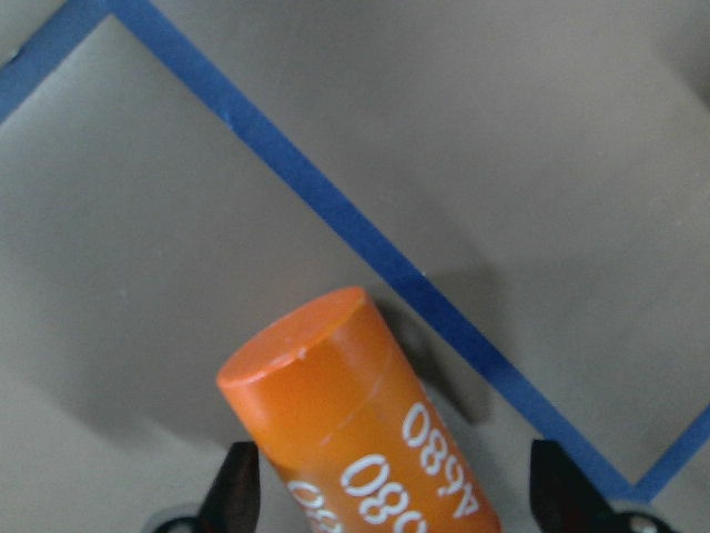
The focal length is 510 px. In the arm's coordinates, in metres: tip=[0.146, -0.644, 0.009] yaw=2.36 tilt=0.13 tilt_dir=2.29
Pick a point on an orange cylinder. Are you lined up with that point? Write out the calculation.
Orange cylinder: pixel (355, 443)
Where the gripper would land: (397, 453)
Error right in the picture ≈ -0.018 m
Error up in the picture ≈ 0.021 m
Picture right, in the arm's axes = (cos(yaw), sin(yaw)) = (cos(2.36), sin(2.36)) = (-0.710, 0.704)
Picture up, in the arm's axes = (-sin(yaw), cos(yaw)) = (-0.704, -0.710)
Move = error right × picture right + error up × picture up = -0.018 × (-0.710, 0.704) + 0.021 × (-0.704, -0.710) = (-0.002, -0.028) m
Goal = tip + move = (0.146, -0.644) + (-0.002, -0.028) = (0.144, -0.672) m
Distance to move = √((-0.002)² + (-0.028)²) = 0.028 m
Lined up (within 0.02 m)? 0.028 ≥ 0.02, so no
